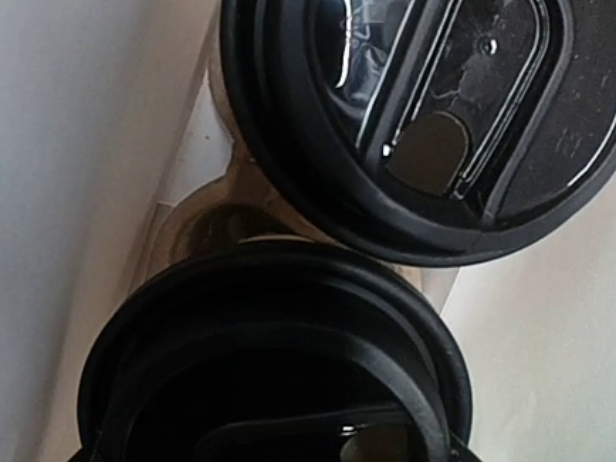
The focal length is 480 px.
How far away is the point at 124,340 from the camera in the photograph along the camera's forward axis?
85 mm

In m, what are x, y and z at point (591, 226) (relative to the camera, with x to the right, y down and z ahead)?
(0.131, -0.001, 0.196)

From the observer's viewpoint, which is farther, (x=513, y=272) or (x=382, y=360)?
(x=513, y=272)

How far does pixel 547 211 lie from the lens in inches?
4.44

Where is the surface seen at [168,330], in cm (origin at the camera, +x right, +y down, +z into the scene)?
(-2.5, 1.8, 8.1)

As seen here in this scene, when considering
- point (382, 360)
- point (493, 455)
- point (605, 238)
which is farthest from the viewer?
point (493, 455)

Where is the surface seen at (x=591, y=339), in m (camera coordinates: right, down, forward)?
(0.138, 0.053, 0.202)

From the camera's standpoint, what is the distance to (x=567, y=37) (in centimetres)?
9.5

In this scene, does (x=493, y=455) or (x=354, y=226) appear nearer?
(x=354, y=226)

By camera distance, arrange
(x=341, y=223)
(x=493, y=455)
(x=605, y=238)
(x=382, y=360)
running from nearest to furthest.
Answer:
(x=382, y=360), (x=341, y=223), (x=605, y=238), (x=493, y=455)

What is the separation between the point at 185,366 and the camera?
7.8 cm

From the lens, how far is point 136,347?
0.083m

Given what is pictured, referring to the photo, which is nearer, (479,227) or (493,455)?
(479,227)

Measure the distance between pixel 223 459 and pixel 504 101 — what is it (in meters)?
0.096

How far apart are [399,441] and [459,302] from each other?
14.2 centimetres

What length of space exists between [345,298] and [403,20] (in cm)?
5.7

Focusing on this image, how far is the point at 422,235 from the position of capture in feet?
0.341

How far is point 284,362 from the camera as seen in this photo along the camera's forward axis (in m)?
0.080

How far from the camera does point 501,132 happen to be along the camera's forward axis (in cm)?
10.3

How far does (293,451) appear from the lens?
8.4 centimetres

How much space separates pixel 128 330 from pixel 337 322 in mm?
39

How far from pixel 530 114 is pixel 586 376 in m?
0.167

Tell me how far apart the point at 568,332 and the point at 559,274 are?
30 mm
